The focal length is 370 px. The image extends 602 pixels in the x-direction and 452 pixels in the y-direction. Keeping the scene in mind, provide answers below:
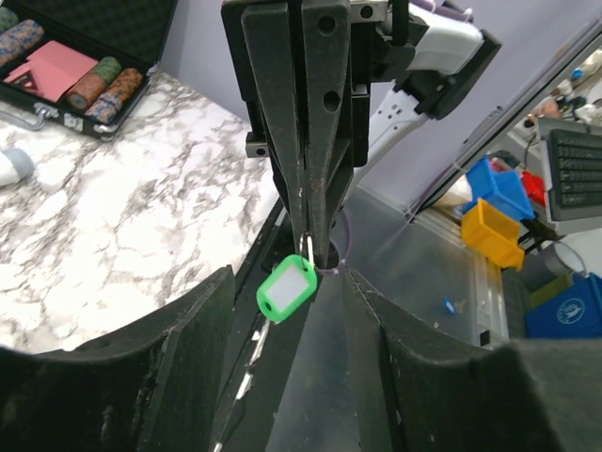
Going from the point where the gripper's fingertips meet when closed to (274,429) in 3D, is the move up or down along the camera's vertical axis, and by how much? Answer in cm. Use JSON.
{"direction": "down", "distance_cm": 25.5}

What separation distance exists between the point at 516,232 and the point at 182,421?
44.46 inches

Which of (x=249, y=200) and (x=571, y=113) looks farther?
(x=571, y=113)

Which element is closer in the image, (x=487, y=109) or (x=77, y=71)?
(x=77, y=71)

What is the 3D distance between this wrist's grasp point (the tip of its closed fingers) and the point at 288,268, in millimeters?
27

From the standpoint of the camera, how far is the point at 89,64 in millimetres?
716

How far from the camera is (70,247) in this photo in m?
0.52

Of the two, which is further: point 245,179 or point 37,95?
point 245,179

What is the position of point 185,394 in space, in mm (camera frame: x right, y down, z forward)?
(-28, 39, 87)

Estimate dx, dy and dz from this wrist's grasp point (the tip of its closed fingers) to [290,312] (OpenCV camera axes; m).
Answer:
(0.000, 0.020, 0.027)

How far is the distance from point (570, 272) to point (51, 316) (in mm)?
2744

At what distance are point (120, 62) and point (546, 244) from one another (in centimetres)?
266.6

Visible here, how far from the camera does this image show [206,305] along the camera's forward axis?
0.343 feet

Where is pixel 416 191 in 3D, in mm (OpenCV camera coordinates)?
(279, -96, 910)

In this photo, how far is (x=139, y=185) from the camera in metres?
0.64

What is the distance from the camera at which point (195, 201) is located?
67.2 cm

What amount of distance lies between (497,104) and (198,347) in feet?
2.66

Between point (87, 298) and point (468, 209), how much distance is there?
3.135ft

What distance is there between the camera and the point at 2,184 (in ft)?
1.69

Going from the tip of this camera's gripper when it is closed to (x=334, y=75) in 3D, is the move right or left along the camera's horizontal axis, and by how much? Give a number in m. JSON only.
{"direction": "right", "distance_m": 0.021}

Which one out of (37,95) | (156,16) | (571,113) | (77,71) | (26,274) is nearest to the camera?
(26,274)

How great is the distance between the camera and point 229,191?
0.72 meters

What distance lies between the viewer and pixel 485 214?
1007 mm

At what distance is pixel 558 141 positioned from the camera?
0.58 meters

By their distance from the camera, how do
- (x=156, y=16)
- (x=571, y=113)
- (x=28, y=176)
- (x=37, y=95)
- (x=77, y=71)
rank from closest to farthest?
(x=28, y=176) < (x=37, y=95) < (x=77, y=71) < (x=156, y=16) < (x=571, y=113)

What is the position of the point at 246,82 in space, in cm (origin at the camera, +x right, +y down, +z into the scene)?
(-3.0, -7.8, 19.4)

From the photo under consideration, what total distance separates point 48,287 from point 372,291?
51.4 centimetres
